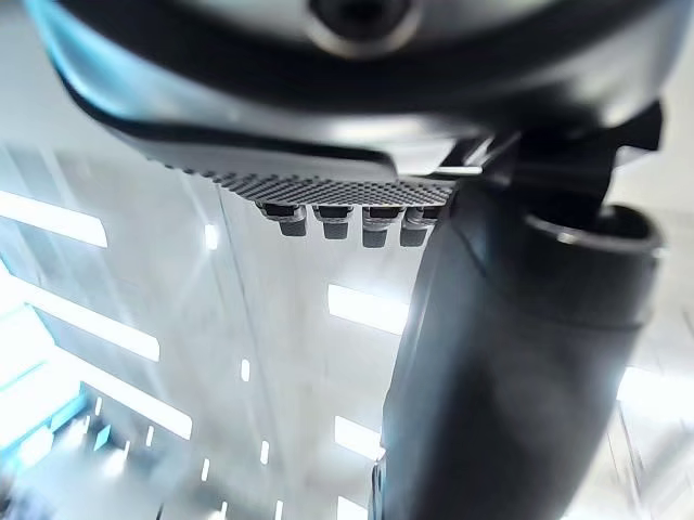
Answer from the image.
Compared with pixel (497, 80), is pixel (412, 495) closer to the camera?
nope
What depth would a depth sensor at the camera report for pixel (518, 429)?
Somewhere near 2.0 inches.
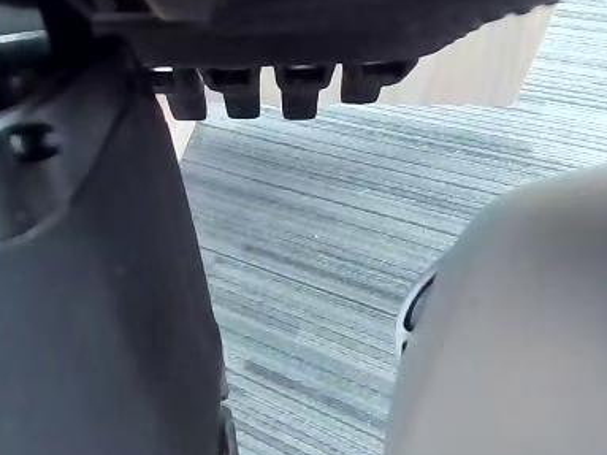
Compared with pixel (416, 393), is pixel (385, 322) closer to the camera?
nope
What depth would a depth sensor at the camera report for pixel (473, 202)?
Somewhere near 24.1 inches.
